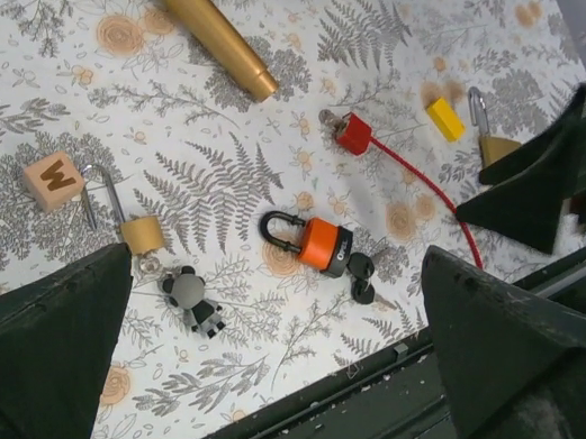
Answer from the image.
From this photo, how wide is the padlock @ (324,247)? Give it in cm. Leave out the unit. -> 3.8
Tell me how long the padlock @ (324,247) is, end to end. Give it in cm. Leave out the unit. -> 8.5
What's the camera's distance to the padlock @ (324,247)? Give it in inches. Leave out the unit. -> 17.0
